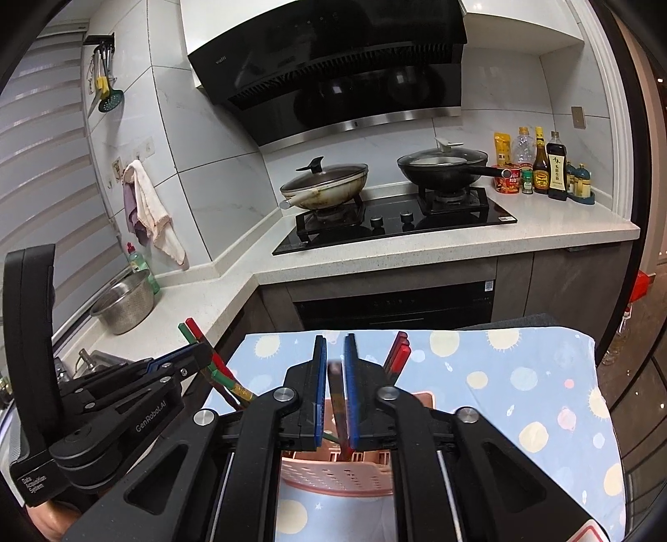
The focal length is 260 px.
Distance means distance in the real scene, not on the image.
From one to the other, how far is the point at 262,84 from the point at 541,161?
1087mm

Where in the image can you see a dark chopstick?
(335, 400)

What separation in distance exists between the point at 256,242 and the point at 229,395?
2.716 ft

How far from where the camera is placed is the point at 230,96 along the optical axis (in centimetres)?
68.8

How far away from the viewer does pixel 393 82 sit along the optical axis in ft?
2.383

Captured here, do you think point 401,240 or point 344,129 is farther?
point 344,129

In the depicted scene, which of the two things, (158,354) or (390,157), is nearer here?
(158,354)

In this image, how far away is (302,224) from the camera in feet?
2.891

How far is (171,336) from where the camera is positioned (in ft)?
1.737

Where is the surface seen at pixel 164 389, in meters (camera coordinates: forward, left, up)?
(0.097, 0.083, -0.053)

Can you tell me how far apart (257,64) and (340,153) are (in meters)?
0.548

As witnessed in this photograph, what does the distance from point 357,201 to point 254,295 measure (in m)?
0.503

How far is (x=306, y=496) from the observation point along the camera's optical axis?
24.0cm

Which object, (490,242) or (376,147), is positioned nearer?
(490,242)

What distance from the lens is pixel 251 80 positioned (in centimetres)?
64.0

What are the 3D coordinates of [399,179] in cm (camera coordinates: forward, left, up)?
(105.5, -28.1, 44.5)

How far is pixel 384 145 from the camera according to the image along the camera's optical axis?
0.989 meters

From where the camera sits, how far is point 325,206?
82.4cm
